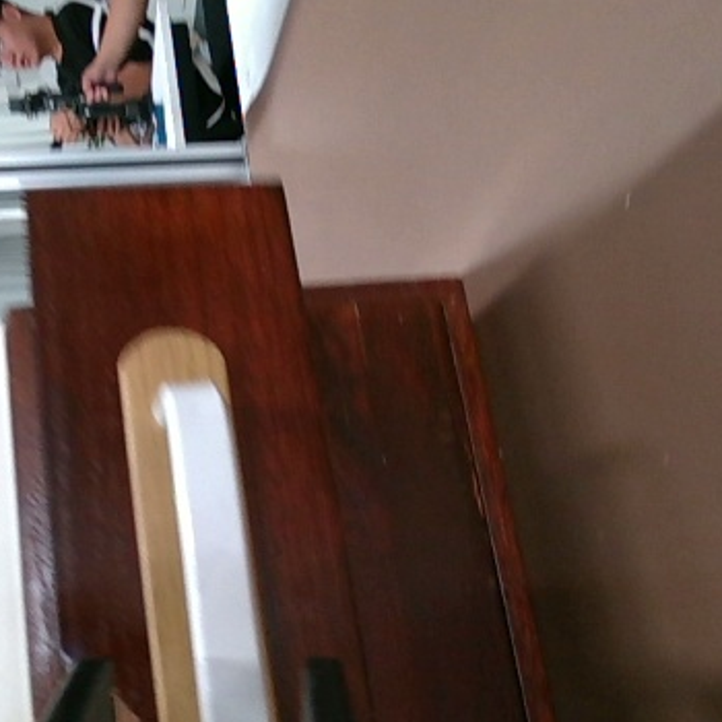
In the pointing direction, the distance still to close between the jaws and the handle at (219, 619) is 17 mm.
